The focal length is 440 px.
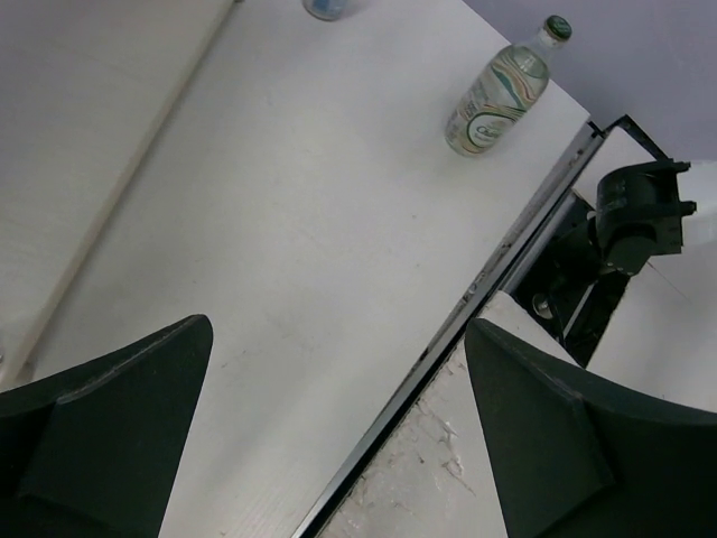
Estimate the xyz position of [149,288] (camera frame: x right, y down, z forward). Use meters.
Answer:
(-0.166, 0.010, 0.354)

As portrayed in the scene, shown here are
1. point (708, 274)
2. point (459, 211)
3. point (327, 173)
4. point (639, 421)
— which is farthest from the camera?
point (708, 274)

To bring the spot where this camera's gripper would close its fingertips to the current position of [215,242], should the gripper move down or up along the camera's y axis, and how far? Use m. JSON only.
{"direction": "up", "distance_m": 0.047}

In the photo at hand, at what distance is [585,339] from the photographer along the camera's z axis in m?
0.48

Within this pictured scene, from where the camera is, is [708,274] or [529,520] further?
[708,274]

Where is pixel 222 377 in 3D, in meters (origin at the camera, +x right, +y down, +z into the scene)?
(-0.104, 0.080, 0.348)

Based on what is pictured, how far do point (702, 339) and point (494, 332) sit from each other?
1.866 ft

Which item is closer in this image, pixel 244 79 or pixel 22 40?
pixel 22 40

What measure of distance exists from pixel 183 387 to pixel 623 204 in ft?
1.33

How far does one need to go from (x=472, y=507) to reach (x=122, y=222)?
382 mm

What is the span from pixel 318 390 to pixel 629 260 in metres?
0.32

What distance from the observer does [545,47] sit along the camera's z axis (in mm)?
406

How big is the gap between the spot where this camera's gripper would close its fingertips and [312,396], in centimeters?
23.2

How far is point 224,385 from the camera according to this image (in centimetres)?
34.6

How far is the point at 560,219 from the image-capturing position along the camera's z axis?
528 mm

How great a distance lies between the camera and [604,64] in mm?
619

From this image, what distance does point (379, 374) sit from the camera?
0.39 m

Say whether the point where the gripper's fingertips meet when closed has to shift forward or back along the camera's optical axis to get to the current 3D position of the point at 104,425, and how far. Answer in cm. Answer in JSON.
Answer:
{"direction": "back", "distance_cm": 6.2}

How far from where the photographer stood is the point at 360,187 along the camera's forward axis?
0.46 m

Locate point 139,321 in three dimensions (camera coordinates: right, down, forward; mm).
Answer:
(-169, 35, 343)

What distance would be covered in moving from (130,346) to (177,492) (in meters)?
0.25

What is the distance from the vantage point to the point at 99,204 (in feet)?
1.00

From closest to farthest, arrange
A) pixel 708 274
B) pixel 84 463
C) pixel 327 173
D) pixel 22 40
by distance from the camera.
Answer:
pixel 84 463 < pixel 22 40 < pixel 327 173 < pixel 708 274

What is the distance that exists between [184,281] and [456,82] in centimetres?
43.0

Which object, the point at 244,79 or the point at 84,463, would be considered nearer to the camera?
the point at 84,463

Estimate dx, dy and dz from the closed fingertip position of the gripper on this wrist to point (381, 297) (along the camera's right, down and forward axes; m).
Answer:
(0.032, 0.003, 0.269)

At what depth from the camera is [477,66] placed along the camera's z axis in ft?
1.96
